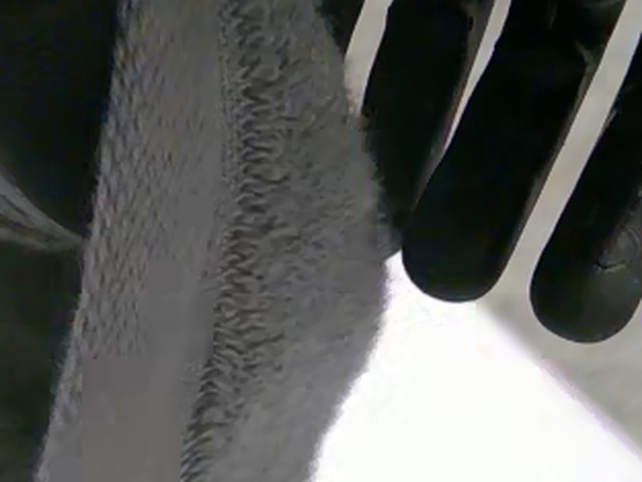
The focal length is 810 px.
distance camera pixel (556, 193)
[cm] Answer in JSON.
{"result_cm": 64.5}
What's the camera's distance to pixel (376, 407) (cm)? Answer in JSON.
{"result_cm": 42.5}
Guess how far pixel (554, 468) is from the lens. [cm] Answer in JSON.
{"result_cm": 50.8}
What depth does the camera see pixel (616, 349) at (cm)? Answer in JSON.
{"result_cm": 64.3}
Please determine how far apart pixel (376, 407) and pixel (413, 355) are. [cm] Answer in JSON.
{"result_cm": 8.6}
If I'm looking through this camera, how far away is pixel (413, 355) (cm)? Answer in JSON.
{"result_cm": 50.5}
